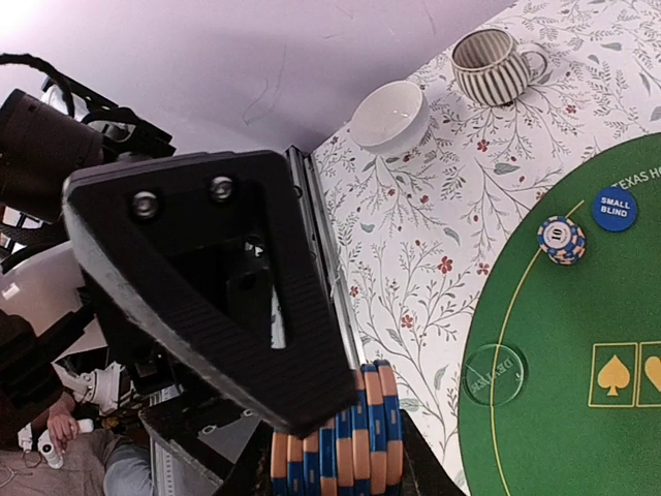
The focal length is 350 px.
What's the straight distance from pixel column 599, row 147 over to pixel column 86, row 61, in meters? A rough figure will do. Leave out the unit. 0.78
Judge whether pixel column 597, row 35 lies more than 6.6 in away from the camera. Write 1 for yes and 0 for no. 1
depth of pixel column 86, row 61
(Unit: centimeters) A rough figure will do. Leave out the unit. 46
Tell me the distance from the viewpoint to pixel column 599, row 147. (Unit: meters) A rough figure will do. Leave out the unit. 0.30
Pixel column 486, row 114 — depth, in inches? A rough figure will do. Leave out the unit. 16
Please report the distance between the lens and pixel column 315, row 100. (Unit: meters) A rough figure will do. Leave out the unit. 0.64
